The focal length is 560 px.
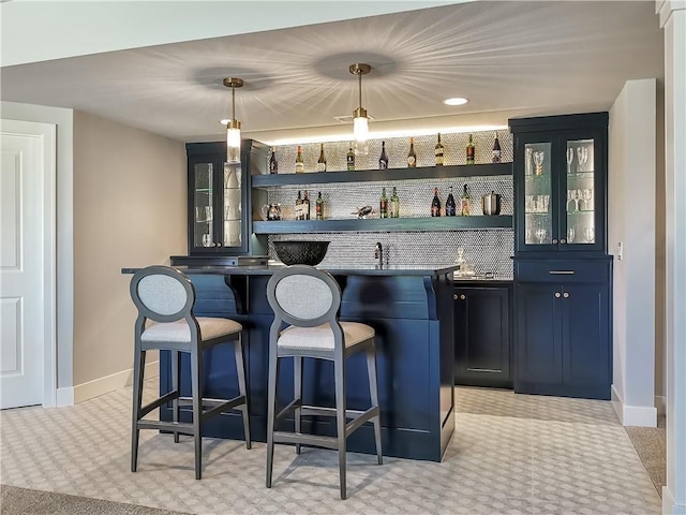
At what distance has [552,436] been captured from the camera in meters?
3.60

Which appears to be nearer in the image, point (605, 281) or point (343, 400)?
point (343, 400)

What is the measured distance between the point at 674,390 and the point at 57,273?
4.13 metres

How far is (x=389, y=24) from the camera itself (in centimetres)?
278

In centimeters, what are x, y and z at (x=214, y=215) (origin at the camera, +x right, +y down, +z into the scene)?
(-129, -43, 568)

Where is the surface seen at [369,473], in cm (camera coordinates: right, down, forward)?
(14, 114, 297)

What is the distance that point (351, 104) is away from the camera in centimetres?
430

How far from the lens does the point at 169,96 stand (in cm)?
402

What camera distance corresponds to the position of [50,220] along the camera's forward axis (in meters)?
4.31

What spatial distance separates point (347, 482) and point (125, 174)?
3.42m

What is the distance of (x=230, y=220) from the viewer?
568 cm

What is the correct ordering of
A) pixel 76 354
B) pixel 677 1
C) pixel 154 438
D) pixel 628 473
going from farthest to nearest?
pixel 76 354, pixel 154 438, pixel 628 473, pixel 677 1

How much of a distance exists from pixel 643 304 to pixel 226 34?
10.3 ft

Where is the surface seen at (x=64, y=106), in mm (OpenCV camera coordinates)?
(-2125, -1151, 4309)

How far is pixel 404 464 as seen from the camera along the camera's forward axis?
3096mm

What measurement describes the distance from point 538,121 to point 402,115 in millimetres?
1124

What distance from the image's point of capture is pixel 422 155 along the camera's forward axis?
5.42 meters

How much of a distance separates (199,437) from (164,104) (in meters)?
2.55

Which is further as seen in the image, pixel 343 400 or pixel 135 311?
pixel 135 311

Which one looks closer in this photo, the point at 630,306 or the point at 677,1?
the point at 677,1

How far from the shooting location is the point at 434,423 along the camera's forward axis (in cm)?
312

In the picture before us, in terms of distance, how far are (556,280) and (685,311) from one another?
2.24 metres

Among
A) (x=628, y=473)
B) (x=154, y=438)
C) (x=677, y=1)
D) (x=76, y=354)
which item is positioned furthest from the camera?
(x=76, y=354)
